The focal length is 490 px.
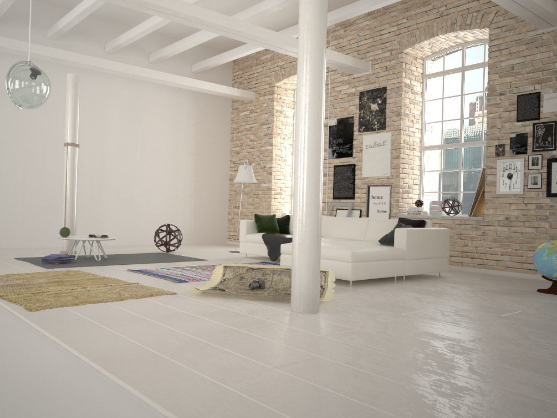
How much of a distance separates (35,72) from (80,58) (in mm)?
3939

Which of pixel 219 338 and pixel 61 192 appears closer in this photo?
pixel 219 338

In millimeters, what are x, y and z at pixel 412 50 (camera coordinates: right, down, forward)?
(2330, -2791, 9089)

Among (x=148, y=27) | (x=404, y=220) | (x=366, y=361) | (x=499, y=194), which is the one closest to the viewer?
(x=366, y=361)

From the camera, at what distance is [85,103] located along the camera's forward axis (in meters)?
9.74

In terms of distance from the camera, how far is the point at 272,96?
1138 centimetres

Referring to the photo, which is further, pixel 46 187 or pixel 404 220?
pixel 46 187

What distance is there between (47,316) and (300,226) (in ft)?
6.94

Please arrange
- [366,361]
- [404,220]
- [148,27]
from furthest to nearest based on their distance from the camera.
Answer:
1. [148,27]
2. [404,220]
3. [366,361]

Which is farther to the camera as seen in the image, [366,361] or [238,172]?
[238,172]

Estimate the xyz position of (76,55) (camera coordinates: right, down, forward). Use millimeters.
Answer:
(-3714, -2828, 8693)

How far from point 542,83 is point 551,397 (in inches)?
240

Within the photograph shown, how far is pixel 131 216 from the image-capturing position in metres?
10.5

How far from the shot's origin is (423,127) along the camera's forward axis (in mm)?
9494

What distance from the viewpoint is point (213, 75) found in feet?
39.5

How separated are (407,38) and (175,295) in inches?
259

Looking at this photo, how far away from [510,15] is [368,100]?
2.57 m

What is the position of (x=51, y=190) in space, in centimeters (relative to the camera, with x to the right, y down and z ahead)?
(-447, -37, 928)

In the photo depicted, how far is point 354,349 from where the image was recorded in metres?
3.16

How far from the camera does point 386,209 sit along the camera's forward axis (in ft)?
30.2

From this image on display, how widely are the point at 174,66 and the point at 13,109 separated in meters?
3.87

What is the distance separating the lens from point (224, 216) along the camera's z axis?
12.3m

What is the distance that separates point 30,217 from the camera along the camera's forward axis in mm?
8992
